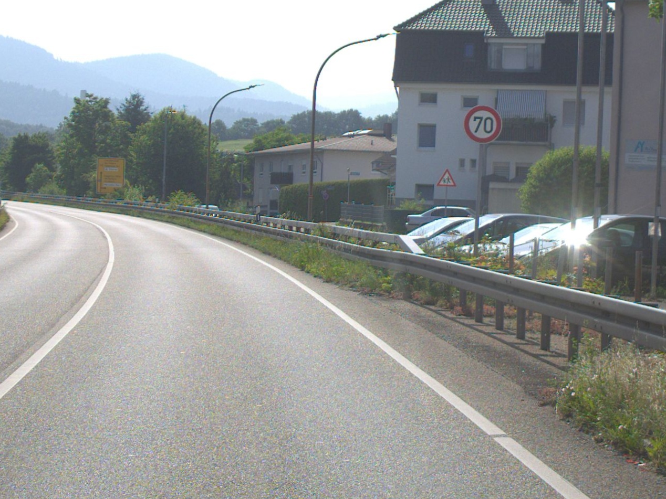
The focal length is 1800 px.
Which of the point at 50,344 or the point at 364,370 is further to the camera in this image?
the point at 50,344

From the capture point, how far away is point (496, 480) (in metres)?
9.89

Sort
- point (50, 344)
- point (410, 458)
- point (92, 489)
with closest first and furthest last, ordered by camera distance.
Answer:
point (92, 489), point (410, 458), point (50, 344)

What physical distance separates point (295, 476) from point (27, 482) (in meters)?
1.45

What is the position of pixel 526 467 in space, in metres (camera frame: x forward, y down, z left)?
(10.32, 1.24, -1.10)

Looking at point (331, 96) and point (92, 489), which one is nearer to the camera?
point (92, 489)

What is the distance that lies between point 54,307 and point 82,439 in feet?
42.4

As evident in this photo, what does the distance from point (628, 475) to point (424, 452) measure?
134cm

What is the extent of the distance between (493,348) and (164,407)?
6422mm

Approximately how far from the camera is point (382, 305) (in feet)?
83.0

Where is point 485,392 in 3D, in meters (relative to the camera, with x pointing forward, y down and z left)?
(14.25, 1.12, -1.20)

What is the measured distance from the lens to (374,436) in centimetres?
1157

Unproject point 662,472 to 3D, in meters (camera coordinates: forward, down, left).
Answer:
(10.13, 1.24, -1.83)

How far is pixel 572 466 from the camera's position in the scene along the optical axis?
1033 cm

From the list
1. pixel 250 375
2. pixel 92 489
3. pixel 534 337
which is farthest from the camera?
pixel 534 337

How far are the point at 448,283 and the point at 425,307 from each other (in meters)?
1.34

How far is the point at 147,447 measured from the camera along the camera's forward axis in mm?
10896

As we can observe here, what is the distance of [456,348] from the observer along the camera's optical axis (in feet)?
61.0

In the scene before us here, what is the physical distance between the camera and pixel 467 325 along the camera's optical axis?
21.9 meters

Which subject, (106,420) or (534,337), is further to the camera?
(534,337)

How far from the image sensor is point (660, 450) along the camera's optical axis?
1038 cm

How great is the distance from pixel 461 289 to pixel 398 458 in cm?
1483

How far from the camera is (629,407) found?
1142cm
